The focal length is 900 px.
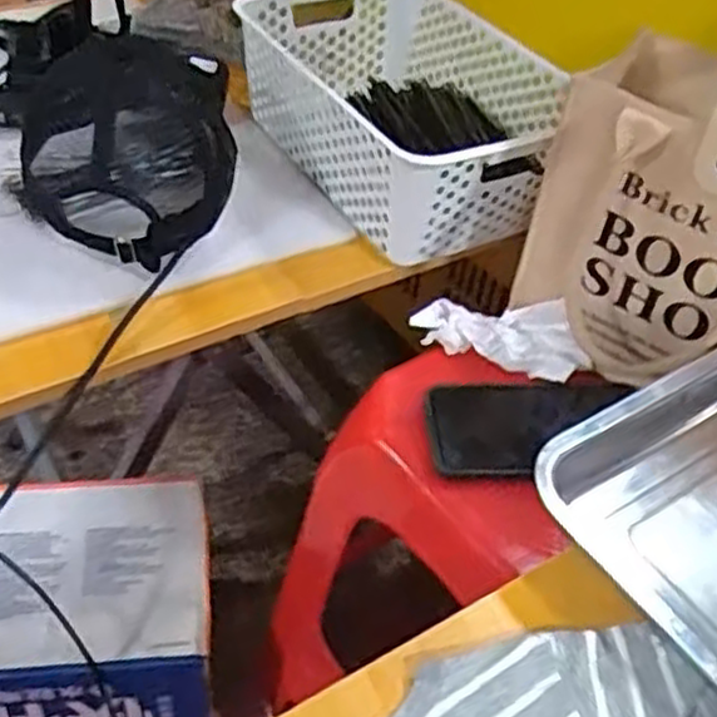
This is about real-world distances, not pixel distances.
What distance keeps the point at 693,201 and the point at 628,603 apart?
0.882 ft

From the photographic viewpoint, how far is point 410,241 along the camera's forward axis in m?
0.699

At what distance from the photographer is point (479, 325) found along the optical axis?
27.80 inches

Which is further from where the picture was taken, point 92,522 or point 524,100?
point 92,522

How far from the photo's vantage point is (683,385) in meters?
0.534

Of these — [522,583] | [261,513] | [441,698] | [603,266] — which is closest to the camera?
[441,698]

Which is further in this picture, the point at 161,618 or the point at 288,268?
the point at 161,618

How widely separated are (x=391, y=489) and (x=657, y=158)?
0.989ft

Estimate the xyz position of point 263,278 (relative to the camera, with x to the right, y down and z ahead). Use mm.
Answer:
(-74, -63, 704)

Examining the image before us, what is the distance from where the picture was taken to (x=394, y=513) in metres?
0.692

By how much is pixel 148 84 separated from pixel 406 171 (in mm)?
269

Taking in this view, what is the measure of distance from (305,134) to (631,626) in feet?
1.583

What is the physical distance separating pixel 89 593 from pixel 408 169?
1.604 feet

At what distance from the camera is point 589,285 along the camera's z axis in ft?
2.181

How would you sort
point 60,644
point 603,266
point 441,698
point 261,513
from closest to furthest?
point 441,698
point 603,266
point 60,644
point 261,513

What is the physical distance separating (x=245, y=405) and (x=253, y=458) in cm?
8.0

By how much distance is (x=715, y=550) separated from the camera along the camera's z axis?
0.498m

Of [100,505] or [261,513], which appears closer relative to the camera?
[100,505]

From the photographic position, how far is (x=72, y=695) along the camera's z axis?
2.604 feet

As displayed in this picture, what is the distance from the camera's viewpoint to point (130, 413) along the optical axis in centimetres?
121.7

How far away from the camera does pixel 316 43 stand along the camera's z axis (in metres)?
0.868

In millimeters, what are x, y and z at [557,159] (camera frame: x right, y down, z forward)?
(139, -140, 631)

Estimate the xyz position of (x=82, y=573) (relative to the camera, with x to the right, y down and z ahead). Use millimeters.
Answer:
(-259, 201, 848)
